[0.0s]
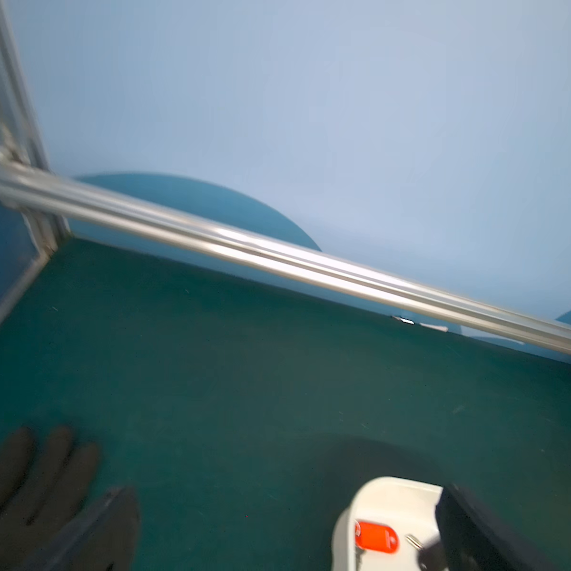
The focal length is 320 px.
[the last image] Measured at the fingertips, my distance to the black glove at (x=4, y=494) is 285 mm.
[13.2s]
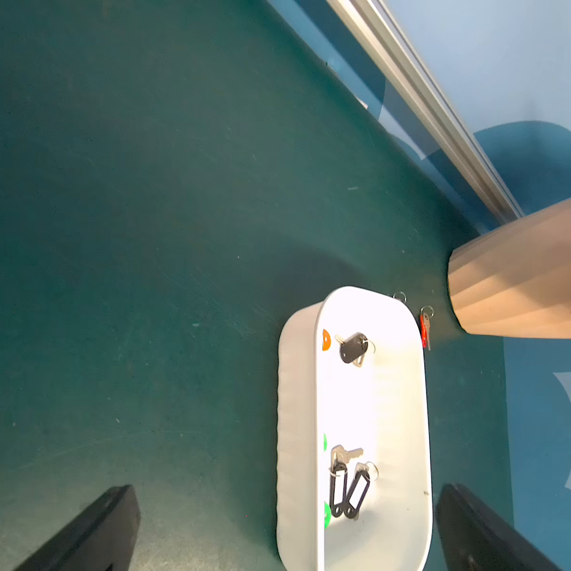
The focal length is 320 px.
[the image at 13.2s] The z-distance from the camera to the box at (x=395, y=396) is 343 mm.
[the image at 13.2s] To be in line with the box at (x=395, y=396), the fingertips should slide 115 mm to the right.
